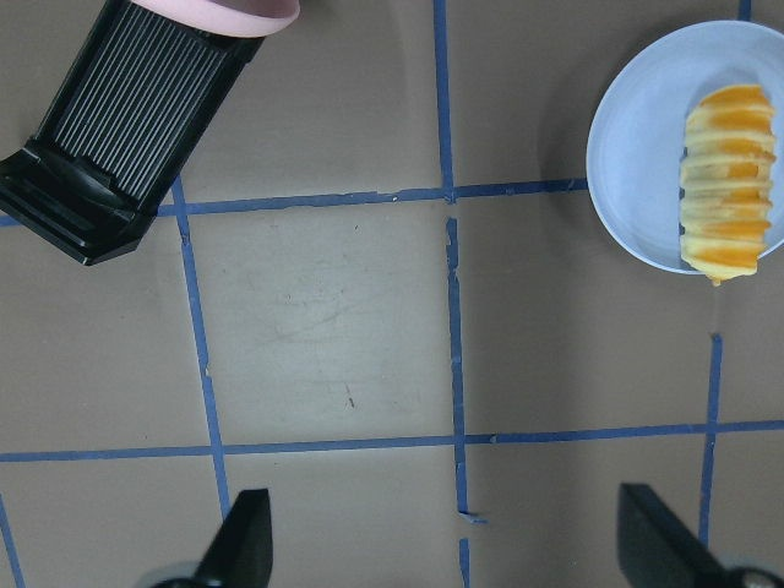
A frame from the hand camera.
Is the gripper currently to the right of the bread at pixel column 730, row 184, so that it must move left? nope
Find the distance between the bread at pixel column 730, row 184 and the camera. around 436 mm
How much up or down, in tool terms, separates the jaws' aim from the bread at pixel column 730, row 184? up: 112 mm
